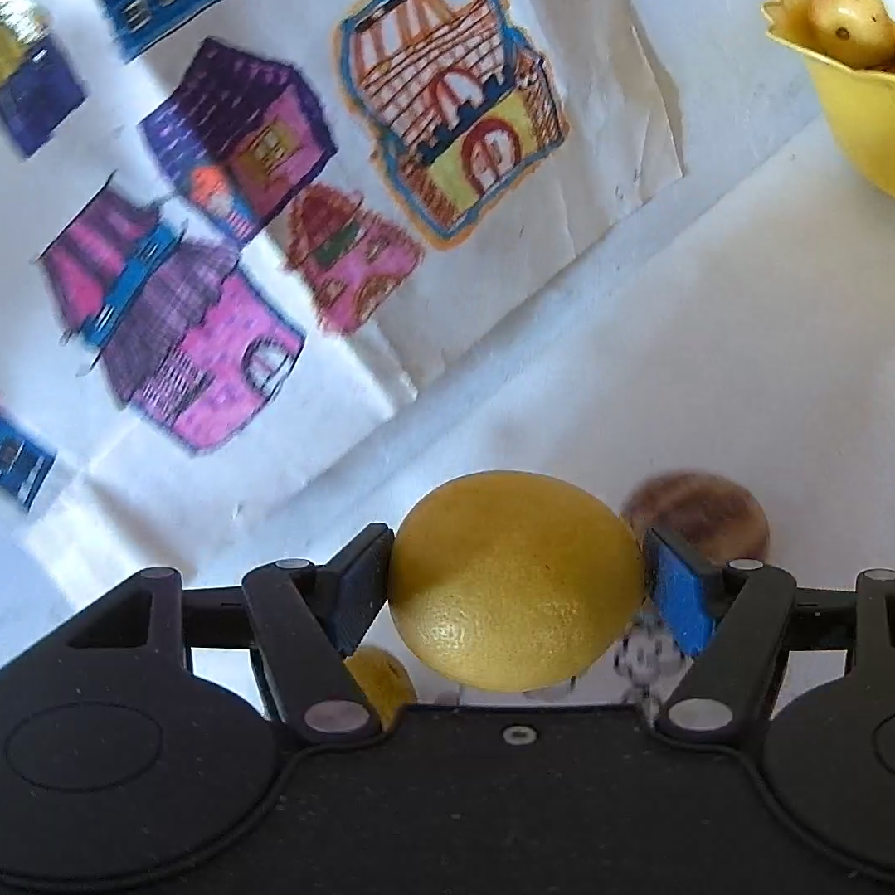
From the image, the width of the lemon near (514, 575) is estimated at 0.05 meters.
